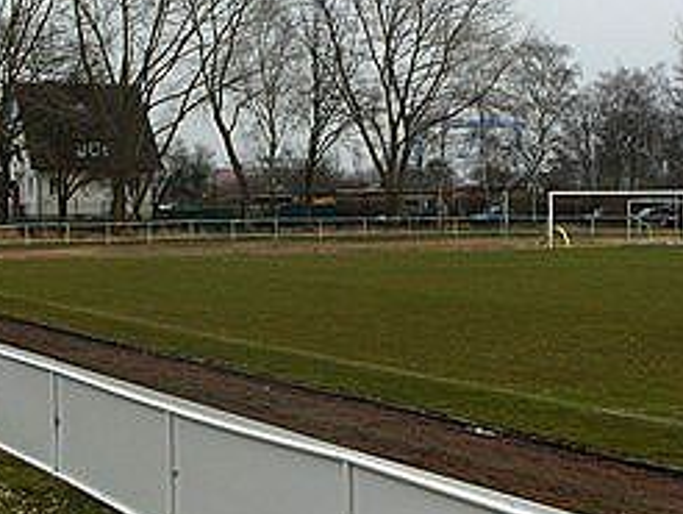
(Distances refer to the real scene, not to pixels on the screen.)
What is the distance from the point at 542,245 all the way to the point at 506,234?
10.6 meters

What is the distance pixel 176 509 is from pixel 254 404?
7.46 meters

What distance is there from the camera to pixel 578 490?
12042mm

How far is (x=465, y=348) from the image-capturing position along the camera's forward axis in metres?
23.3

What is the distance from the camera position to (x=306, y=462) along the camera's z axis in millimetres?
8104

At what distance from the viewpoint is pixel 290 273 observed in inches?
1772

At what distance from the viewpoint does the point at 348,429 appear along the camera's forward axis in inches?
605

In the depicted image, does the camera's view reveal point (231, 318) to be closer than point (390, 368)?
No

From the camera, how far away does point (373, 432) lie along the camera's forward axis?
15.1 m

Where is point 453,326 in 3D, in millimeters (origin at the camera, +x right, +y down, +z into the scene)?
(1746, 1079, 27072)

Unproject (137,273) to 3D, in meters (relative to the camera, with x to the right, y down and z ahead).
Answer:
(-5.36, 0.44, 45.39)

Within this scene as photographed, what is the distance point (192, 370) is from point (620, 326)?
839 centimetres

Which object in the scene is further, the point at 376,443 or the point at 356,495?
the point at 376,443

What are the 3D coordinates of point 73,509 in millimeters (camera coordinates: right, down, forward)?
(-1804, 1701, 11641)

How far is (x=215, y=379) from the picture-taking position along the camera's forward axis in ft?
64.5

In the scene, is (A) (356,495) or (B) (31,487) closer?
(A) (356,495)

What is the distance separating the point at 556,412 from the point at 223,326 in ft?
38.2

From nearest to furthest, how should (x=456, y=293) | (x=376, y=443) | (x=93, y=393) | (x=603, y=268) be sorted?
(x=93, y=393) → (x=376, y=443) → (x=456, y=293) → (x=603, y=268)

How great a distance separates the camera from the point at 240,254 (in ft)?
196

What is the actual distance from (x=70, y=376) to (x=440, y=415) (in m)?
5.35

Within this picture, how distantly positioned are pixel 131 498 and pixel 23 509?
152 centimetres

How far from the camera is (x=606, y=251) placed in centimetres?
5924

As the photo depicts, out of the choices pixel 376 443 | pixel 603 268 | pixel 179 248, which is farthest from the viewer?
pixel 179 248
